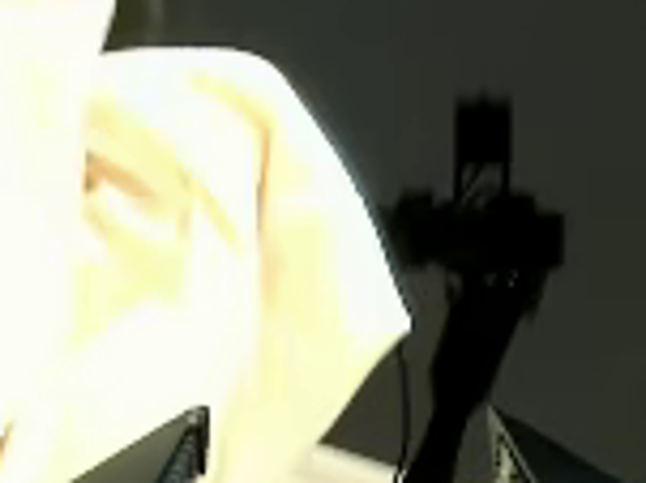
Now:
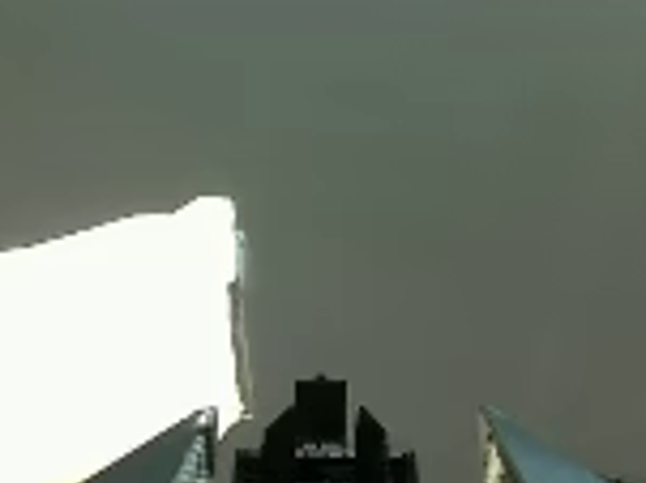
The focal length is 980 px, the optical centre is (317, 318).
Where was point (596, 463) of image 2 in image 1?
out of view
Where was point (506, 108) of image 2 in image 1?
out of view
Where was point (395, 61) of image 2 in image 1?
out of view
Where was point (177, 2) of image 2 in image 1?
out of view
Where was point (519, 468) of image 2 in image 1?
on the gripper
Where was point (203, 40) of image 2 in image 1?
out of view
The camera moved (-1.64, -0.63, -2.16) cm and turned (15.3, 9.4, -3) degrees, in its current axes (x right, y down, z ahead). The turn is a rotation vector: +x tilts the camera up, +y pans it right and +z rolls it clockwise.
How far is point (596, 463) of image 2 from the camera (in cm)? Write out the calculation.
Match in image 1: out of view, so can't triangulate
Depth ≈ 42.8 cm
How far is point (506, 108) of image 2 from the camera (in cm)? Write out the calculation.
Match in image 1: out of view, so can't triangulate
Depth ≈ 44.2 cm
